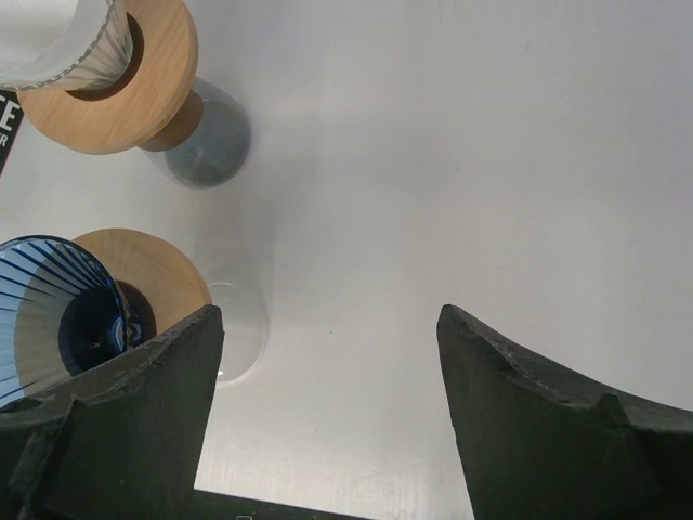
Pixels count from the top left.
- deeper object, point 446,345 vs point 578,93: point 578,93
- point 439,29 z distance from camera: 39.5 centimeters
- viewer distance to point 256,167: 40.5 centimeters
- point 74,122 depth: 27.5 centimeters
